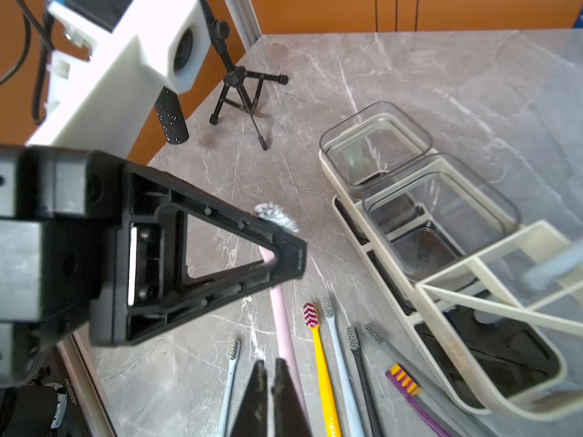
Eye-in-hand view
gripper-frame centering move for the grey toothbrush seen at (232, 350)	Left by 4.4cm, down by 16.3cm.
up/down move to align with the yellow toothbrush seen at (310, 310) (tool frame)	Down by 10.8cm.
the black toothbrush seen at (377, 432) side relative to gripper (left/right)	Right.
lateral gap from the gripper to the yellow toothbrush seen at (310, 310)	Right by 4.0cm.
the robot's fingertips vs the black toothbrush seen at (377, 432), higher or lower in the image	Higher.
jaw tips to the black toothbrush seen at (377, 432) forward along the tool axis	6.0cm.
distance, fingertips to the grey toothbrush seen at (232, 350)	22.1cm.
